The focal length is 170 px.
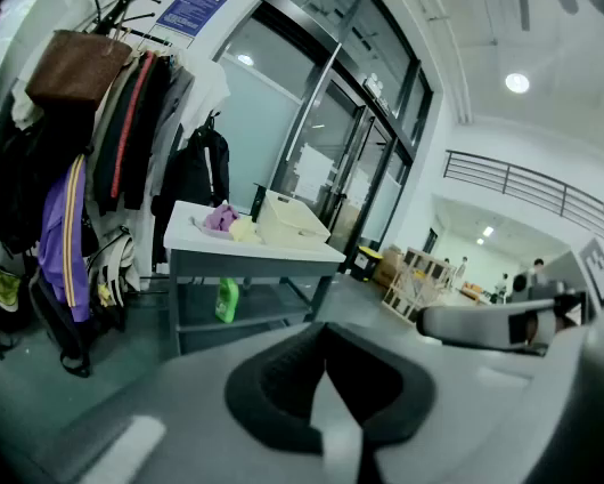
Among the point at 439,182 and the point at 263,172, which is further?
the point at 439,182

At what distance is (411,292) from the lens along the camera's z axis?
6.419 feet

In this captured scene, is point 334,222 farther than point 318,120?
Yes

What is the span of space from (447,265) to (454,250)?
3.88 m

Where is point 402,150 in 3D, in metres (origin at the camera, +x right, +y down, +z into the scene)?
(1.888, -1.760, 2.693)

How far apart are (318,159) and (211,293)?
1725 mm

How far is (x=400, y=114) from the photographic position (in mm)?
2363

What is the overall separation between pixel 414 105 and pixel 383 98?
1584mm

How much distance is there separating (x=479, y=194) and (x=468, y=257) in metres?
2.15

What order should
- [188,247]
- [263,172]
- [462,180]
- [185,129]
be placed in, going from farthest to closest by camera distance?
1. [462,180]
2. [263,172]
3. [185,129]
4. [188,247]

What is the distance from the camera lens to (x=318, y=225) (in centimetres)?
83.3

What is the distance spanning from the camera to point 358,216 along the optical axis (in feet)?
8.79

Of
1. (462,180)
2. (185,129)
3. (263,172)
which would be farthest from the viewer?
(462,180)

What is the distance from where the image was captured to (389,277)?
2767mm

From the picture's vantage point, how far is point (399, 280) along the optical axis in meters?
2.13

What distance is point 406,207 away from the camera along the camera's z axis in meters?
3.05

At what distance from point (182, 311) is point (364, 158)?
2589 millimetres

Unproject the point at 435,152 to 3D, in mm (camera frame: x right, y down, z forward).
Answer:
(2971, -2030, 2915)

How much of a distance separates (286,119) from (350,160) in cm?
99.1

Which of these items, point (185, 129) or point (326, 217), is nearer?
point (185, 129)

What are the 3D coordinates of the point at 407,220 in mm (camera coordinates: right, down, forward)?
(2180, -435, 3162)

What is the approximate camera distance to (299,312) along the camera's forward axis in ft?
2.82

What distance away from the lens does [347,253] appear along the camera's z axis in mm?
2875
